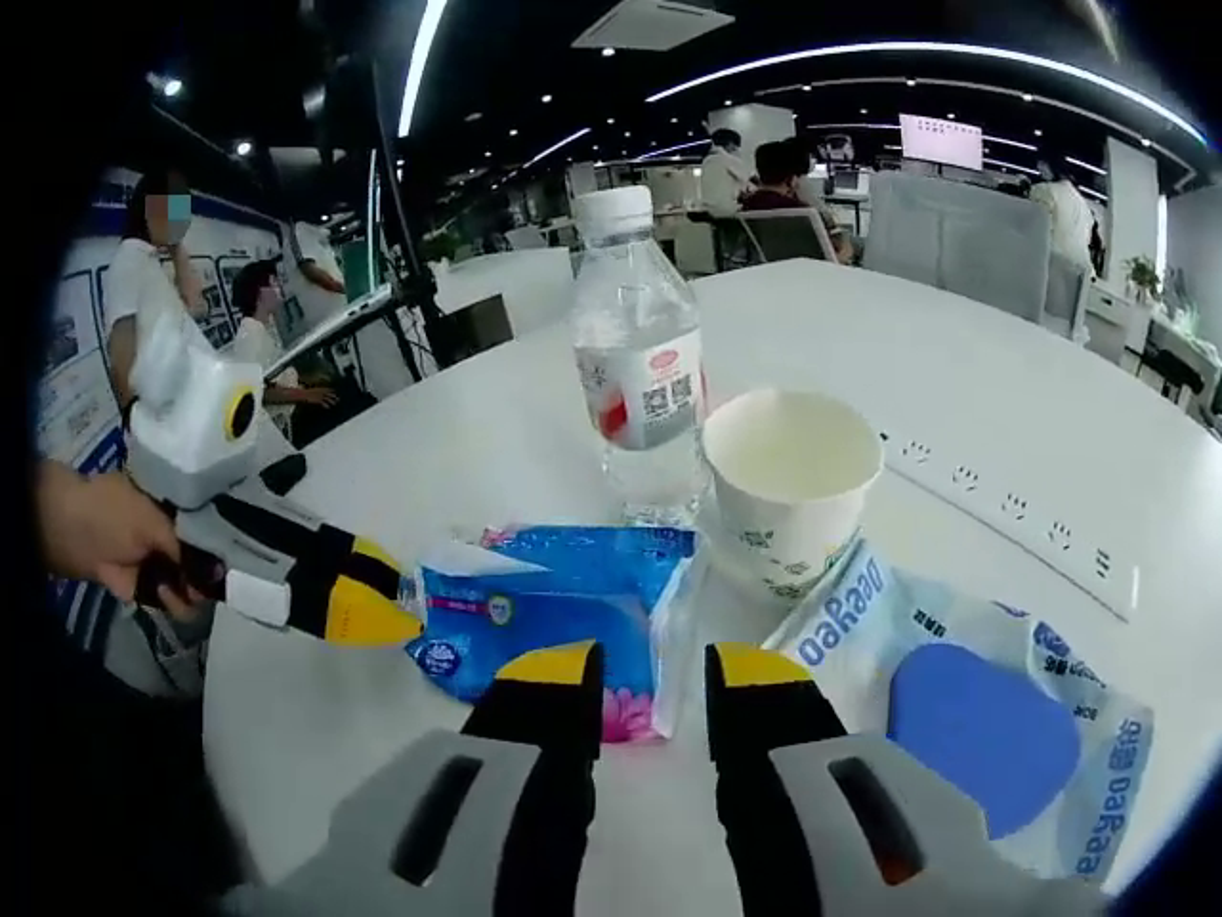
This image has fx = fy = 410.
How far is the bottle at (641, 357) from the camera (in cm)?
19.4
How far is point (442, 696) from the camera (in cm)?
16.5
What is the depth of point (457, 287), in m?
1.77
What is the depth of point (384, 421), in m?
0.45
